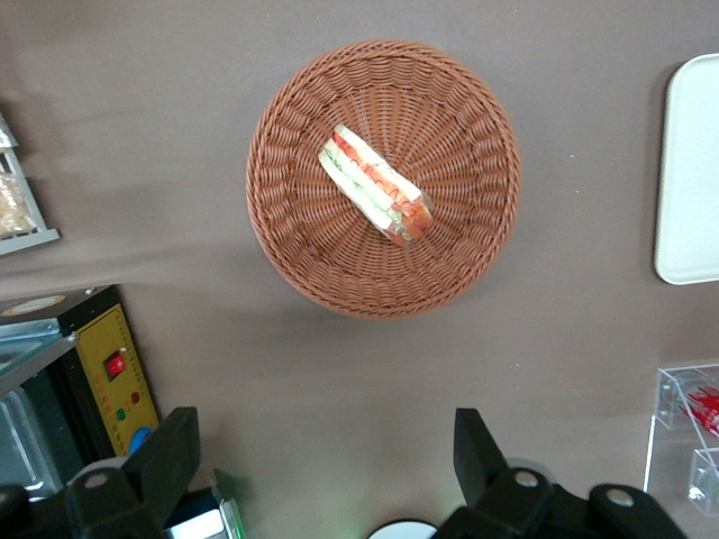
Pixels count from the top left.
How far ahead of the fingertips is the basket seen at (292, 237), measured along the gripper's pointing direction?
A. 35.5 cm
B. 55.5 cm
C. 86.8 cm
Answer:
A.
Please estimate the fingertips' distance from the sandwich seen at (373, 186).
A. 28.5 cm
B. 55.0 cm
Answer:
A.
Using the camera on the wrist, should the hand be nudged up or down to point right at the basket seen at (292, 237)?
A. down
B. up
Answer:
B.
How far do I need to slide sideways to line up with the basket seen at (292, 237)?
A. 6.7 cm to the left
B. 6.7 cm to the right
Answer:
A.
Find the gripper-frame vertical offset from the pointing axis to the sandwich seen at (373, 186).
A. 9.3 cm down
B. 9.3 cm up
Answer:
B.
